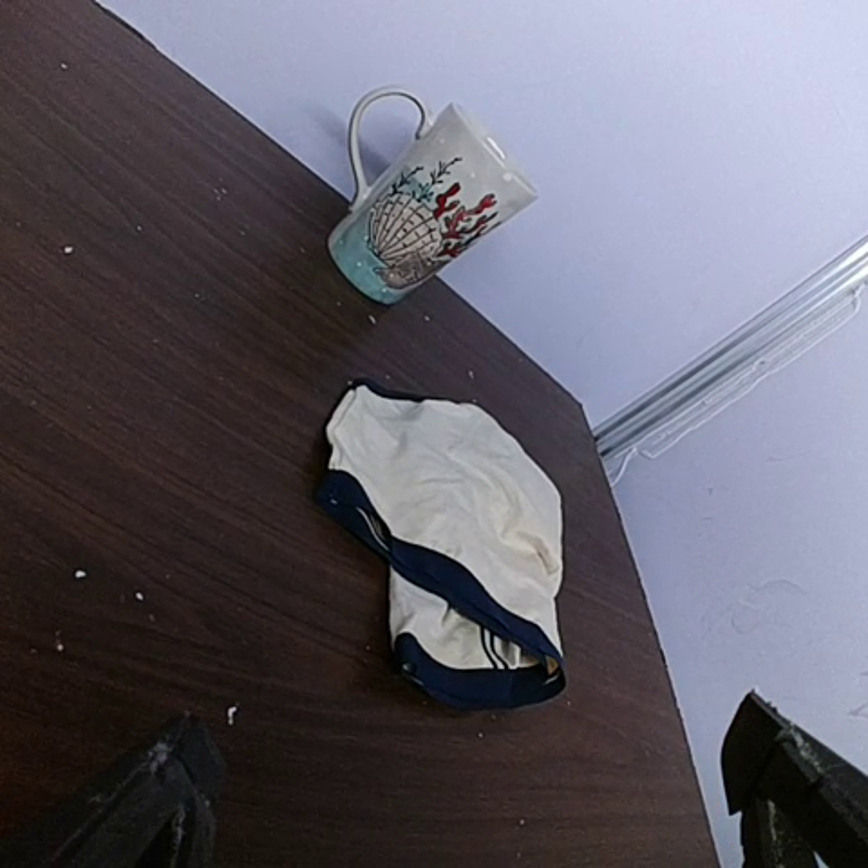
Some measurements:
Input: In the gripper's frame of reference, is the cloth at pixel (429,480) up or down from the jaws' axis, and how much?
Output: It's 6.8 cm down.
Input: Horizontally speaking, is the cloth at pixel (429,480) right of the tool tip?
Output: no
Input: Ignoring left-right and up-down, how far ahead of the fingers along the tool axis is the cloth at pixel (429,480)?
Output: 22.5 cm ahead.
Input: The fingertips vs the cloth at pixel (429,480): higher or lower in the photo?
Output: The fingertips are lower in the photo.
